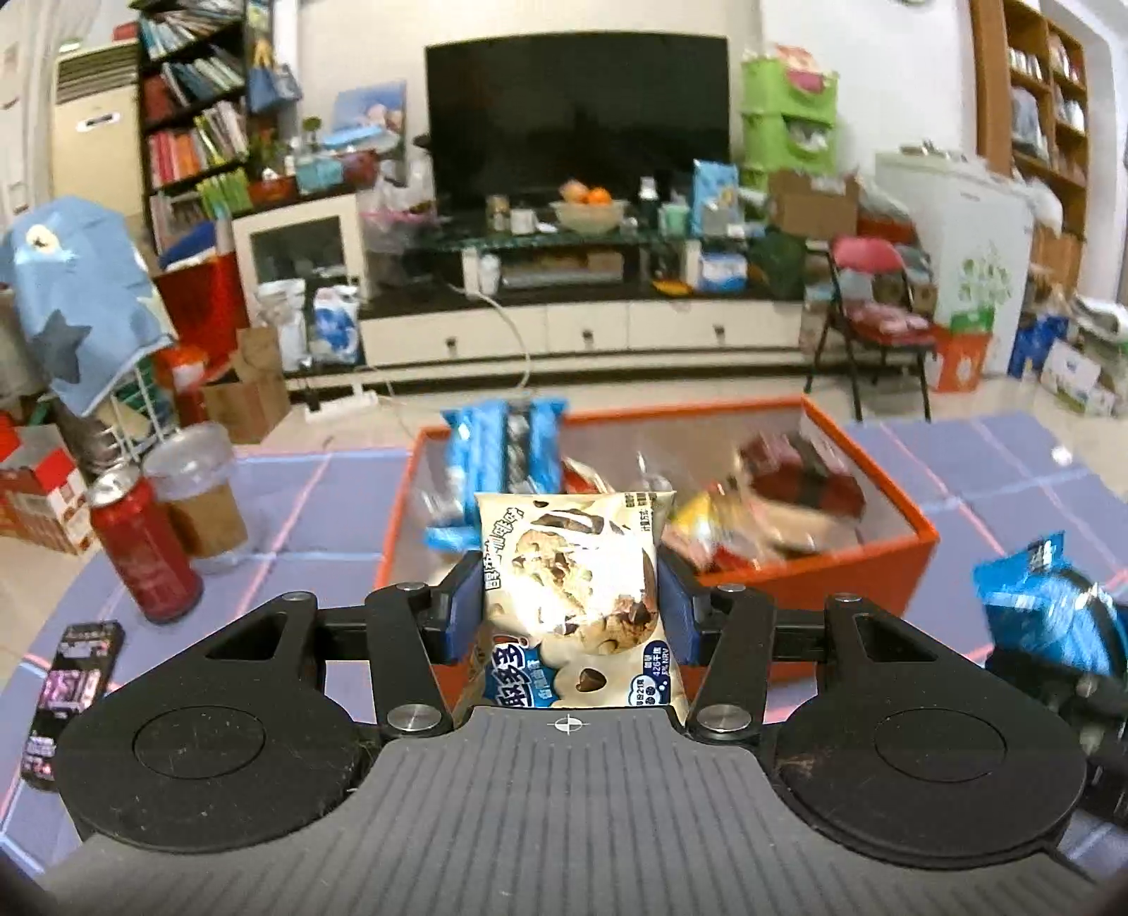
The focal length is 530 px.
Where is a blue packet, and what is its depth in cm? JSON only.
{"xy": [503, 447], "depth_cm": 25.6}
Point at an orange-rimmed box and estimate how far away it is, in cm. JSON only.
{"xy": [691, 443], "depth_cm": 37.6}
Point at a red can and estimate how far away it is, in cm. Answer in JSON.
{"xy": [146, 554], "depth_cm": 28.1}
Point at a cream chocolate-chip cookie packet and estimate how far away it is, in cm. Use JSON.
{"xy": [573, 631], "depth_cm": 13.2}
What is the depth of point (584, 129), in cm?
151.0
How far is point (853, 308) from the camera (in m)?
1.362
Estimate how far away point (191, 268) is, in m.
1.327
